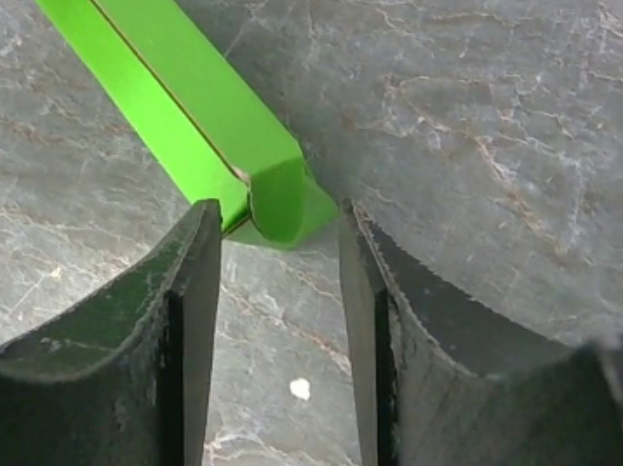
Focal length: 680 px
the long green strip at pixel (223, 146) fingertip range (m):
0.020
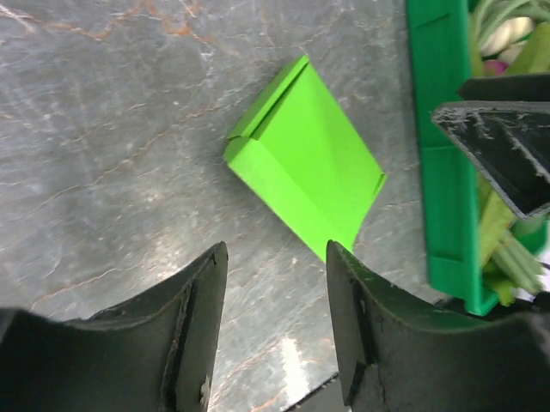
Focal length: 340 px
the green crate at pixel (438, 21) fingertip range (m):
0.298
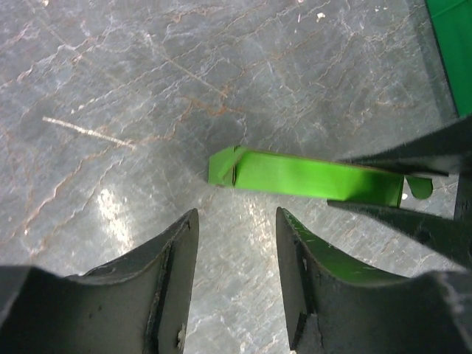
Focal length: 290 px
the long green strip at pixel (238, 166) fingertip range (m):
0.034
